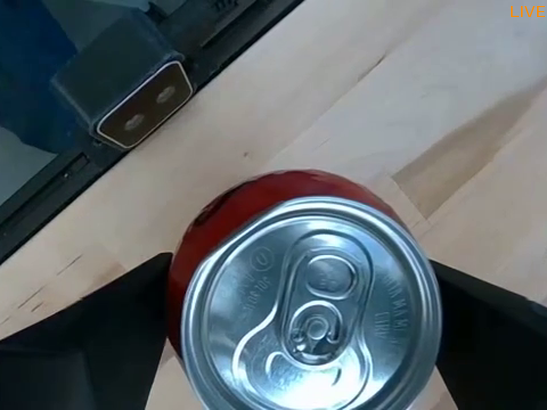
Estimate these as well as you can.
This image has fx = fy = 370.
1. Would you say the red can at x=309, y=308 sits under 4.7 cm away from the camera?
No.
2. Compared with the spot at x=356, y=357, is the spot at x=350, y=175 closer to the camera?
No.
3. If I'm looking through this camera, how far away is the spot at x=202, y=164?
19.2 cm.
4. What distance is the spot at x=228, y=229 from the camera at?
7.6 cm.
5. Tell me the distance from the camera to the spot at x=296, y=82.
19.5 cm.
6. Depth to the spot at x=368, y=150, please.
20.1 cm.
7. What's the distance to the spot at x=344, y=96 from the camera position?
19.8 cm.
